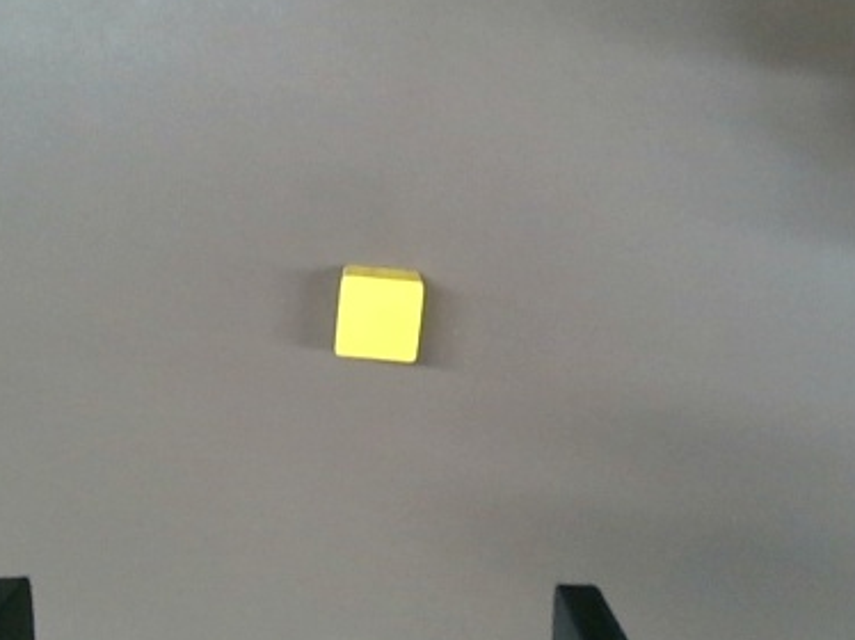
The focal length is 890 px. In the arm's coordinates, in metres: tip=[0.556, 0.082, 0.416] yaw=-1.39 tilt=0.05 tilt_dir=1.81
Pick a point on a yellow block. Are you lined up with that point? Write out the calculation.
Yellow block: pixel (382, 302)
Where the gripper would land: (368, 309)
Error right in the picture ≈ 0.009 m
Error up in the picture ≈ 0.003 m
Picture right, in the arm's axes = (cos(yaw), sin(yaw)) = (cos(-1.39), sin(-1.39)) = (0.180, -0.984)
Picture up, in the arm's axes = (-sin(yaw), cos(yaw)) = (0.984, 0.180)
Move = error right × picture right + error up × picture up = 0.009 × (0.180, -0.984) + 0.003 × (0.984, 0.180) = (0.005, -0.008) m
New position = tip + move = (0.556, 0.082) + (0.005, -0.008) = (0.561, 0.074) m
Distance to move = √(0.005² + (-0.008)²) = 0.009 m
Lined up (within 0.02 m)? 0.009 < 0.02, so yes
